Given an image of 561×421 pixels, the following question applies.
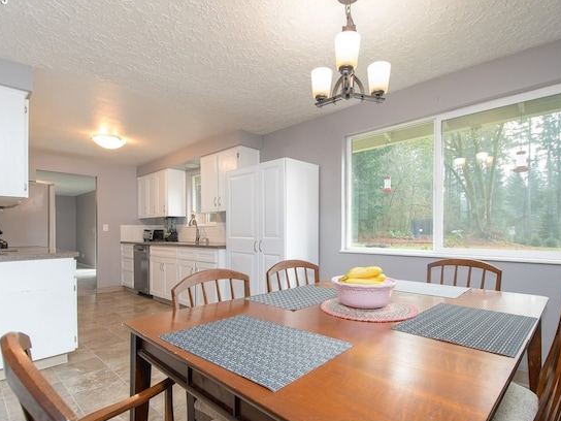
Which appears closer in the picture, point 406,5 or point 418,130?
point 406,5

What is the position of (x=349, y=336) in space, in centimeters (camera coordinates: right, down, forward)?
(23, 42, 100)

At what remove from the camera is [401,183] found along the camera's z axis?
9.62 ft

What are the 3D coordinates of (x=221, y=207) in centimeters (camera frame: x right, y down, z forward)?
(-80, -3, 421)

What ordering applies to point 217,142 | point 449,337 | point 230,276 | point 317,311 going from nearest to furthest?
point 449,337, point 317,311, point 230,276, point 217,142

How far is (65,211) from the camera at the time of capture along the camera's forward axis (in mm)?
10014

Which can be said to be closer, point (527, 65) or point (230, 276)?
point (230, 276)

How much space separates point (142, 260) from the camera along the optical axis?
5.10 meters

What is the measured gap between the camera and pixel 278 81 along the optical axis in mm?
2629

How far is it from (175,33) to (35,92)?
1.76 m

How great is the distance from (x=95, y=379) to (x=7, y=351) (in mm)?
2202

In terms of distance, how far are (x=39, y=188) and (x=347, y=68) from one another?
195 inches

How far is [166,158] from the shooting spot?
5331 mm

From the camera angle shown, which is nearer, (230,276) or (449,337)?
(449,337)

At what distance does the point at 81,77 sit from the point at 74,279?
1660mm

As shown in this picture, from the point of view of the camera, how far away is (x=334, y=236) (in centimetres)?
331

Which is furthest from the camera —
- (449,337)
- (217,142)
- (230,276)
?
(217,142)

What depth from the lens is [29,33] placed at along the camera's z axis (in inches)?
78.4

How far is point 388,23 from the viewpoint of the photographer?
1.86 metres

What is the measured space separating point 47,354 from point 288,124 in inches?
125

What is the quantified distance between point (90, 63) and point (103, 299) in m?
3.85

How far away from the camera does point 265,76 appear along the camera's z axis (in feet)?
8.38

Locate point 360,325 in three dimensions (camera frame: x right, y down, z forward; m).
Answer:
(0.30, 0.42, 1.12)
